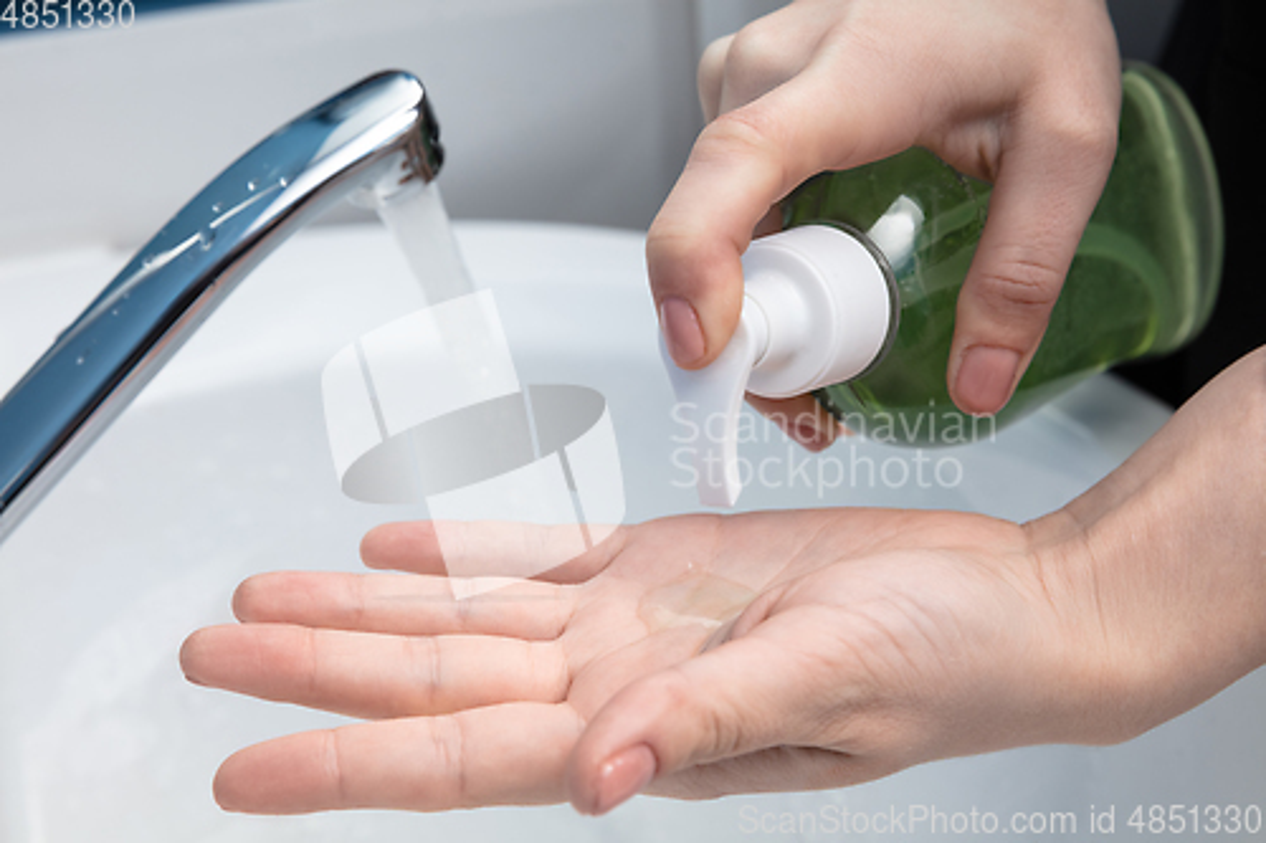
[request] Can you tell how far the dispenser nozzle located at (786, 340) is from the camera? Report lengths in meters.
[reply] 0.321 m.
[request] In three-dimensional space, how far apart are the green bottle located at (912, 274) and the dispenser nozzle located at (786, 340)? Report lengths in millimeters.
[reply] 52 mm.
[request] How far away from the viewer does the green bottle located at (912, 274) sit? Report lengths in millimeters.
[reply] 358 mm.
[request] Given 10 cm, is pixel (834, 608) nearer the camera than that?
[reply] No.
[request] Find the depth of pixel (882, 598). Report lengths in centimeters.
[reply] 31.1 cm.
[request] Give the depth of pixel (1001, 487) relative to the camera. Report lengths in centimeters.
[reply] 44.6 cm.
